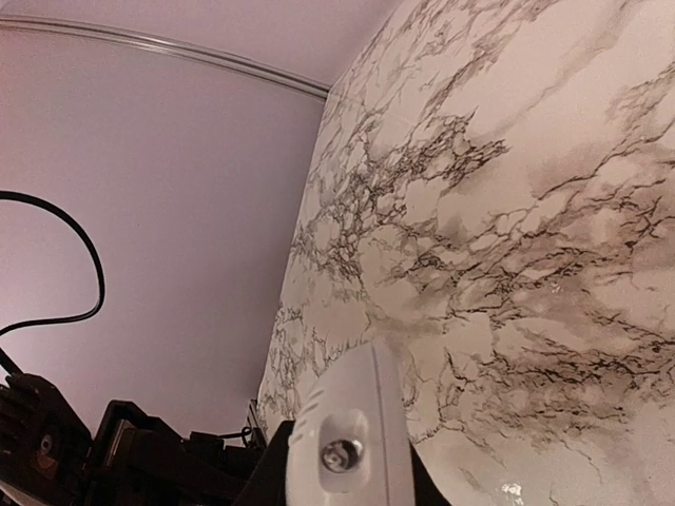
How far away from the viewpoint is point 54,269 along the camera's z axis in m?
0.614

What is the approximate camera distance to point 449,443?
187 millimetres

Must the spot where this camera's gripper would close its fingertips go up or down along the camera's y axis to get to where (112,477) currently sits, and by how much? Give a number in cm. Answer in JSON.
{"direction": "down", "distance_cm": 4.8}

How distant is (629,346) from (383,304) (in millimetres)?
217

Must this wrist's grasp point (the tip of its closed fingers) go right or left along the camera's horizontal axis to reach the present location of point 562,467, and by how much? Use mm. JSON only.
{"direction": "right", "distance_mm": 99}

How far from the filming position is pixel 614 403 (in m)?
0.104

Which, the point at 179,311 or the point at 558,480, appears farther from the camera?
the point at 179,311

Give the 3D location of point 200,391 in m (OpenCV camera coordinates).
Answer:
(-0.273, 0.300, 0.701)

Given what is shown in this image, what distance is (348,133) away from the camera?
0.539m

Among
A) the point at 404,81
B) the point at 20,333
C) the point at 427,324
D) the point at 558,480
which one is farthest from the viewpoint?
the point at 20,333

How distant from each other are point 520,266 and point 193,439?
52.6 cm

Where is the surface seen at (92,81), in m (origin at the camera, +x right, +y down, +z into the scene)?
(-0.547, -0.390, 0.654)

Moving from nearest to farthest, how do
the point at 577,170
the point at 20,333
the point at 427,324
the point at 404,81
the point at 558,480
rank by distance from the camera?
1. the point at 558,480
2. the point at 577,170
3. the point at 427,324
4. the point at 404,81
5. the point at 20,333

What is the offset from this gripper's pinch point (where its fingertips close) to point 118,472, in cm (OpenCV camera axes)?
(-9.4, 4.6, 2.6)

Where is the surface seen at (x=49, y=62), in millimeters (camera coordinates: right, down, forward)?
(-677, -454, 614)

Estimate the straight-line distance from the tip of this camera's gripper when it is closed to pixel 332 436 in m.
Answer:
0.053

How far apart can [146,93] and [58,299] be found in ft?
1.613

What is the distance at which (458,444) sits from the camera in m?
0.181

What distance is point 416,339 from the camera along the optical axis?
0.251 meters

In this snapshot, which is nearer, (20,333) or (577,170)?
(577,170)

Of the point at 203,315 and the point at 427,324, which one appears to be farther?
the point at 203,315

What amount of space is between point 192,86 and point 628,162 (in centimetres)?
83.0

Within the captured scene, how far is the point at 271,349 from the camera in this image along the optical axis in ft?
2.184

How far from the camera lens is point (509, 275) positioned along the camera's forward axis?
182 millimetres

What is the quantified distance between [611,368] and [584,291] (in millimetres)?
37

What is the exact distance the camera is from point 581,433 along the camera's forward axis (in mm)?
113

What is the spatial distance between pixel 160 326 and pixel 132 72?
0.579 m
